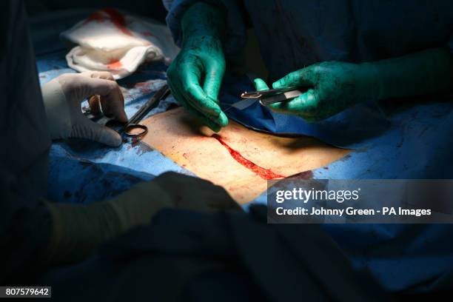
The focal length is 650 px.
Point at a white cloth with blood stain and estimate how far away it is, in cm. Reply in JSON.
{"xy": [117, 44], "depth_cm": 134.5}
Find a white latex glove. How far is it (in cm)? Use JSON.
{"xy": [70, 106], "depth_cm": 102.5}
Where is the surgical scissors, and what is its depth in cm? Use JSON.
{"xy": [142, 113], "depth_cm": 113.7}
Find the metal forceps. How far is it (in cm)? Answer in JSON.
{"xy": [266, 97], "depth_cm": 103.1}
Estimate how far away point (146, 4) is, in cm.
170.2
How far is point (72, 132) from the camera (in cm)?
103.3
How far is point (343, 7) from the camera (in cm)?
105.2
